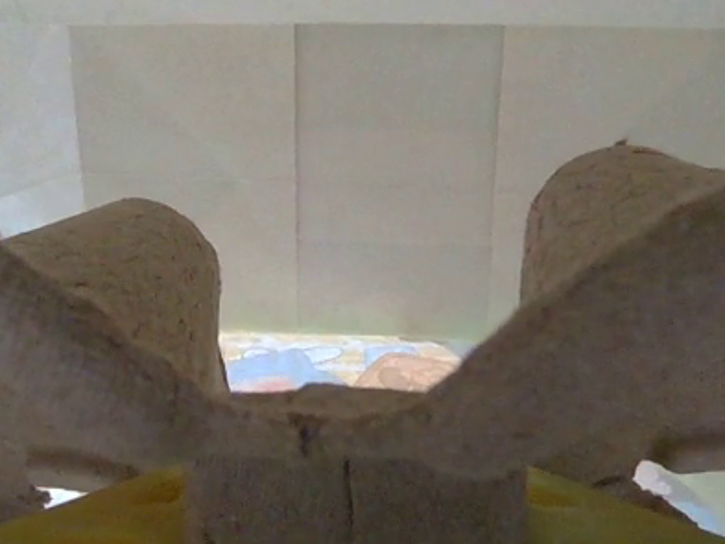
Input: For this image, is the brown pulp cup carrier at (349,428) less than 11 cm away from the camera? Yes or no?
Output: yes
Input: depth from camera for pixel (668,528)
In centimetres, please. Number only.
Output: 7.4
Input: Can you see whether pixel (593,4) or pixel (465,277) is farther from the camera?
Output: pixel (465,277)
Input: Which is nearer to the camera, would you say: pixel (445,251) or pixel (246,474)?
Output: pixel (246,474)
Input: If you stretched a string from the brown pulp cup carrier at (349,428) straight to pixel (668,528), how long would it be? In centimetres, please. Number only.
Output: 3.6
